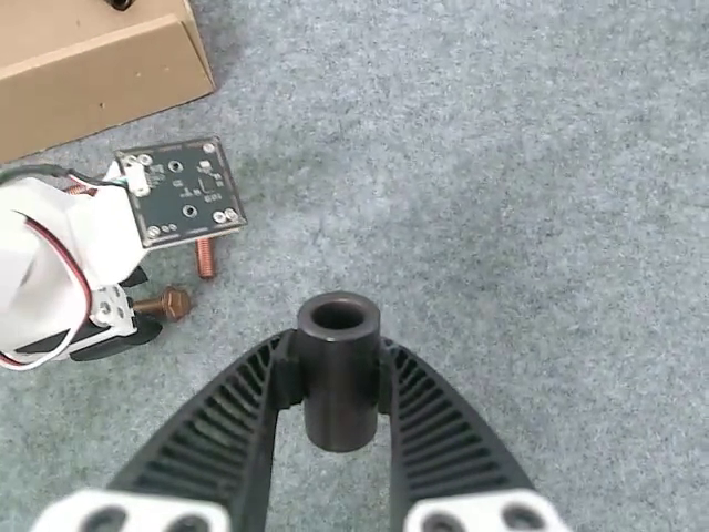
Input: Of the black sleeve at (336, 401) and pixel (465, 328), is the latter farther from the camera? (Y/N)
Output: Y
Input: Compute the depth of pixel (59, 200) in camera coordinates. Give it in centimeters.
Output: approx. 19.4 centimeters
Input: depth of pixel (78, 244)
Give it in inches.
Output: approx. 7.6 inches
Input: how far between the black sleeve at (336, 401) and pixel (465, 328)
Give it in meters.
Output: approx. 0.185 meters
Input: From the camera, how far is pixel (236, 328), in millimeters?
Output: approx. 294 millimeters
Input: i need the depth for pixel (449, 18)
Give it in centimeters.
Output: approx. 35.5 centimeters
